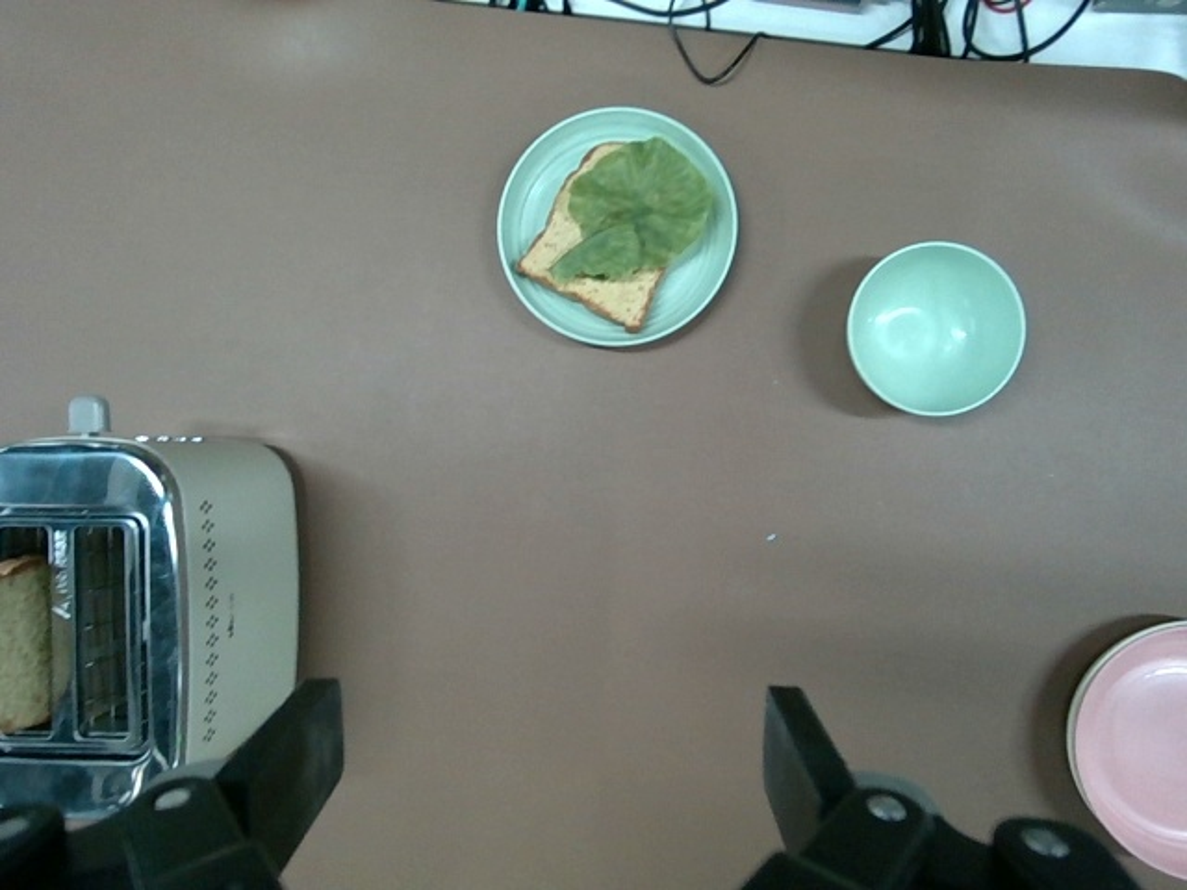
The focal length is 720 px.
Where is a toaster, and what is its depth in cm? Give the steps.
Location: (162, 533)
Edges: (51, 608), (297, 608)
Size in pixels = 297 - 51 = 246 px
True size ~ 17.4 cm
Distance from the camera = focal length * true size / size in pixels = 720 * 17.4 / 246 = 50.9 cm
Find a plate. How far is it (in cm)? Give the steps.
Location: (690, 286)
Edges: (497, 227), (737, 227)
Size in pixels = 737 - 497 = 240 px
True size ~ 20.0 cm
Distance from the camera = focal length * true size / size in pixels = 720 * 20.0 / 240 = 60.0 cm
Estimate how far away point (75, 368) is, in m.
0.647
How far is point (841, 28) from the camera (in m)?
0.607
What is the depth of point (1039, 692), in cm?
59.6
